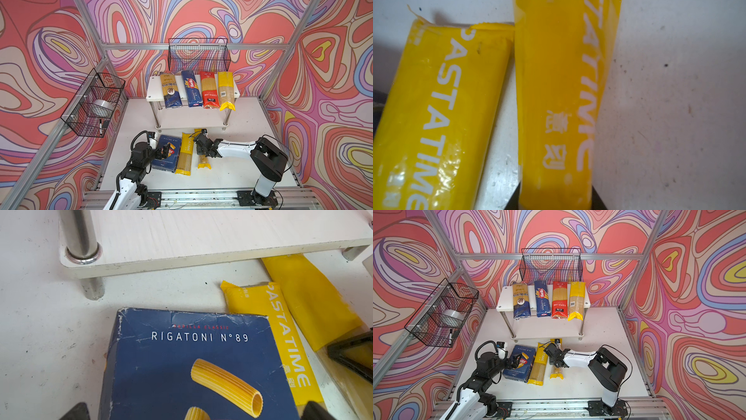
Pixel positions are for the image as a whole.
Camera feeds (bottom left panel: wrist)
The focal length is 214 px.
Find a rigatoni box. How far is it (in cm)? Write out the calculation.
Pixel: (184, 388)
Edges: (100, 398), (293, 398)
Span in the image = 293 - 100 = 193 px
True span ≈ 14.7 cm
Distance = focal length · true span / span in the image = 214 · 14.7 / 193 = 16.3 cm
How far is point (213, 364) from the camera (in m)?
0.174
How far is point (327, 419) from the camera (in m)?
0.079
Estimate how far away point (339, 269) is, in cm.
39.2
